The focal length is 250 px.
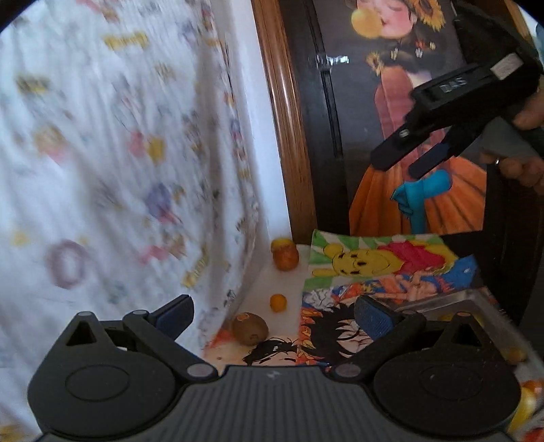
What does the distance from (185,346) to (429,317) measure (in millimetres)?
370

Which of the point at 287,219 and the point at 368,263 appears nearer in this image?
the point at 368,263

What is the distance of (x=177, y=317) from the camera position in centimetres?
11.3

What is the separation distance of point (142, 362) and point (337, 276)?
1.699ft

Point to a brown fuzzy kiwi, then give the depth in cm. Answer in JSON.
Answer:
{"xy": [250, 328], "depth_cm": 36.4}

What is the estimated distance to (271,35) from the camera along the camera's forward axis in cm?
52.0

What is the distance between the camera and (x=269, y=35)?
52.2cm

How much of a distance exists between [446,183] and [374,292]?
61.9 cm

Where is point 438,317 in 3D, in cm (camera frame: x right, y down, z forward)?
(27.3, 13.6, 33.9)

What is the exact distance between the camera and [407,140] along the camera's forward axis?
6.36 inches

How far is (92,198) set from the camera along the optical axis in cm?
16.1

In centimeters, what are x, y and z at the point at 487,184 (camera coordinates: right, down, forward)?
(83.9, -20.2, 70.9)

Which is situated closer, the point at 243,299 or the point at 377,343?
the point at 377,343

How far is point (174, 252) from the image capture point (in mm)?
258

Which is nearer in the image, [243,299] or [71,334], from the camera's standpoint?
[71,334]

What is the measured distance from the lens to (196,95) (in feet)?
0.964

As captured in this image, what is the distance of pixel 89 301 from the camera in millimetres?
152

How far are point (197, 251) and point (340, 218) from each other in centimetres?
68.6
